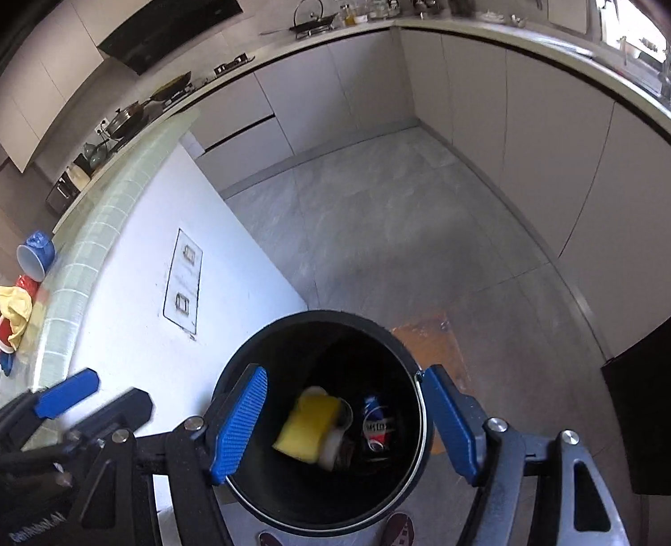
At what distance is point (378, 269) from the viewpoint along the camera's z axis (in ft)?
3.618

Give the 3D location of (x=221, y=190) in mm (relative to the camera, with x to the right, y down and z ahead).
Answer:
(-808, -599, 1773)

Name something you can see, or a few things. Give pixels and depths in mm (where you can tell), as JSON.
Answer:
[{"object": "yellow rag", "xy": [12, 308]}, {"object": "floor", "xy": [385, 239], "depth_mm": 1178}, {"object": "blue cup", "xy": [35, 256]}, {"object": "counter", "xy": [131, 266], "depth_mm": 304}]

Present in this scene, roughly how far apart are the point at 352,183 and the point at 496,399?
125.2 cm

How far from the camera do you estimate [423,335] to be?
1.570ft

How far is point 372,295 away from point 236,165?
128.7 centimetres

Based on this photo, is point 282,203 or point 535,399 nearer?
point 535,399

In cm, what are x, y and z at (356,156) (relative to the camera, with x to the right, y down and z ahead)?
(12.7, -74.2, 162.9)

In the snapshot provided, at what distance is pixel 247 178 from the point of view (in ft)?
5.747

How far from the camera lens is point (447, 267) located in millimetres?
1010

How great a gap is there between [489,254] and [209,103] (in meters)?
1.638

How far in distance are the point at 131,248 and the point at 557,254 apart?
1.226 meters

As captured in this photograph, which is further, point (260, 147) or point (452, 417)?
point (260, 147)

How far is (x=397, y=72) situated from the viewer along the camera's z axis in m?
1.320

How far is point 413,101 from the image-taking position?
150.1cm

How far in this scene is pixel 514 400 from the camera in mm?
668

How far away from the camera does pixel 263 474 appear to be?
25.6cm

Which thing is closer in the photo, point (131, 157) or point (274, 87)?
point (131, 157)
